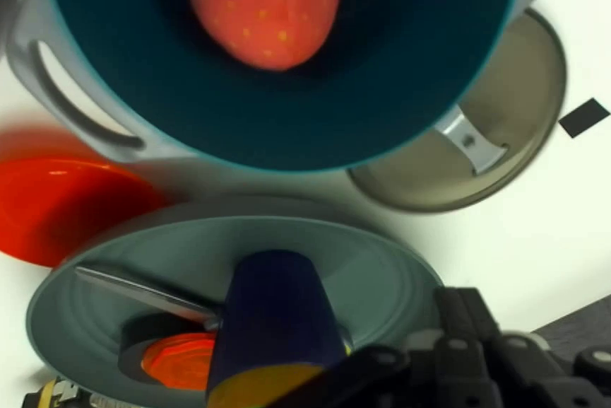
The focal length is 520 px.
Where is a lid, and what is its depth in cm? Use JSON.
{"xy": [511, 120], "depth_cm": 26.2}
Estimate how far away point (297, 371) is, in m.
0.240
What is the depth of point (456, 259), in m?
0.350
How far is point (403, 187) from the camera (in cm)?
29.0
